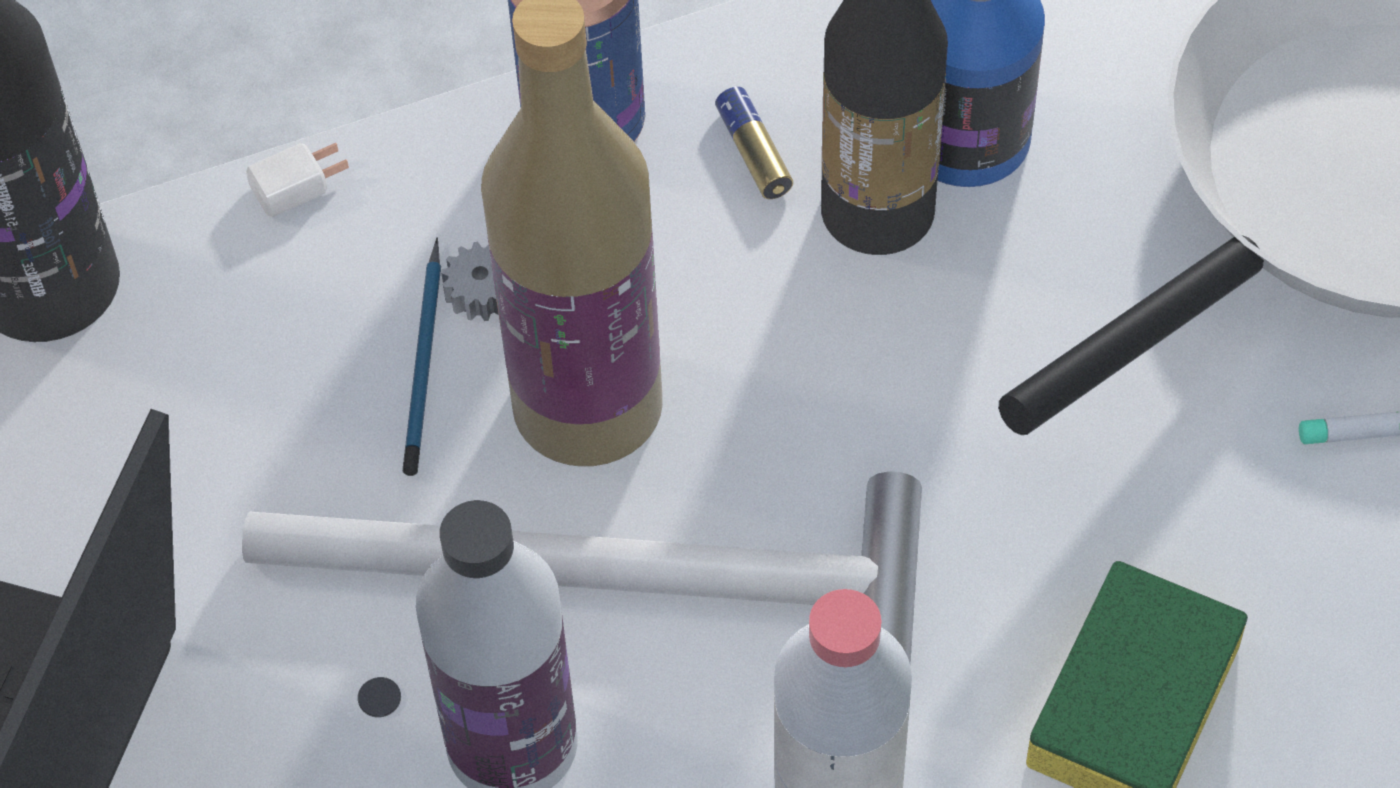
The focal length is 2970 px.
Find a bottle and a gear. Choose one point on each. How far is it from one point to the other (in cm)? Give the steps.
Bottle: pixel (841, 699), depth ≈ 125.3 cm
Gear: pixel (470, 282), depth ≈ 152.0 cm
Gap across the image ≈ 25.7 cm
Depth gap = 152.0 − 125.3 = 26.7 cm
Distance = √(gap across the image² + depth gap²) = √(25.7² + 26.7²) = 37.1 cm
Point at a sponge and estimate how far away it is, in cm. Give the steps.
Position in the image: (1136, 684)
Opposite edges: (1067, 658), (1205, 720)
Span in pixels = √((1205 − 1067)² + (720 − 658)²) = 151 px
Actual span ≈ 6.9 cm
Depth = focal length × actual span / span in pixels = 2970 × 6.9 / 151 = 135.7 cm
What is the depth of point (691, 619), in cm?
142.9
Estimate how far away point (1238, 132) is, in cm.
157.3
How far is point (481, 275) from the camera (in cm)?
153.2
